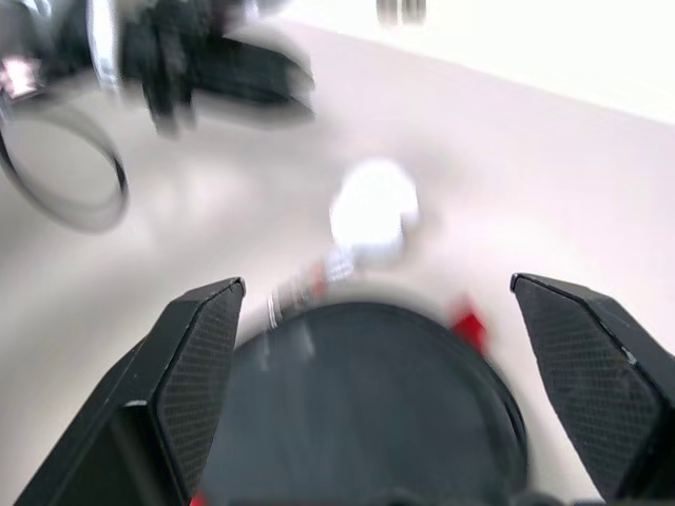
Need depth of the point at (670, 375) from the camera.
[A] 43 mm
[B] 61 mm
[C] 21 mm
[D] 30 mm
[B]

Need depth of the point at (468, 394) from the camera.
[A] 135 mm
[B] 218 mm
[B]

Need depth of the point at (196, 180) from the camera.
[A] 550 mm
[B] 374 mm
[B]

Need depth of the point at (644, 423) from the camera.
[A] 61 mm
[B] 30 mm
[A]

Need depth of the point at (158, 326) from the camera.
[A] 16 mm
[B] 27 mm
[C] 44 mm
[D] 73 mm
[D]

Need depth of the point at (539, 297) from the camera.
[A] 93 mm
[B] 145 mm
[A]

